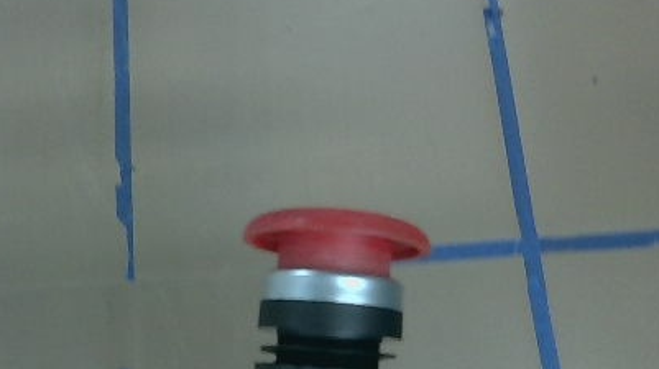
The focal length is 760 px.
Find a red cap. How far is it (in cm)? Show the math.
Position in the image: (321, 238)
Opposite edges: (245, 232), (430, 249)
Apparent size = sqrt((430 - 245)^2 + (249 - 232)^2) = 186 px
True size ≈ 3.6 cm
Depth = focal length * true size / apparent size = 760 * 3.6 / 186 = 14.7 cm
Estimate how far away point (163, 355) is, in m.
0.44
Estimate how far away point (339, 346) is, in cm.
14.0
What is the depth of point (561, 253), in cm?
44.9
